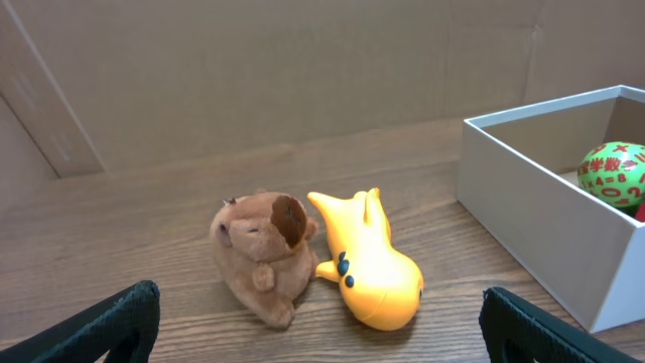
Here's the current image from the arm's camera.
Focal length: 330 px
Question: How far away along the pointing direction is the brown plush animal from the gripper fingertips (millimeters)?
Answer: approximately 128 millimeters

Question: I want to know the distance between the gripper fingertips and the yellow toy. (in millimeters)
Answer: approximately 154 millimeters

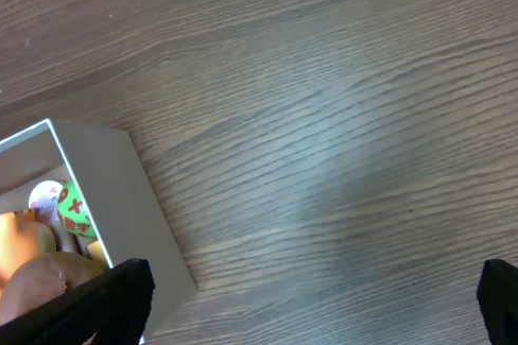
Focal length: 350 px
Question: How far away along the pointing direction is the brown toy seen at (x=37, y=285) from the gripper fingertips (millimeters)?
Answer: approximately 113 millimeters

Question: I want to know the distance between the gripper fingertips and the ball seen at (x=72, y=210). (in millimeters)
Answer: approximately 288 millimeters

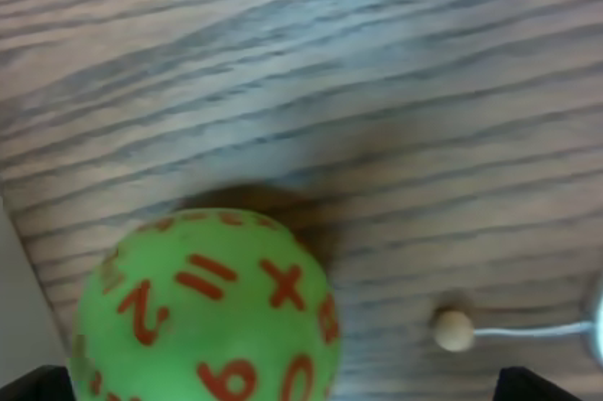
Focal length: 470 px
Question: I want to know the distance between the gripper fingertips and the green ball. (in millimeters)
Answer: approximately 19 millimeters

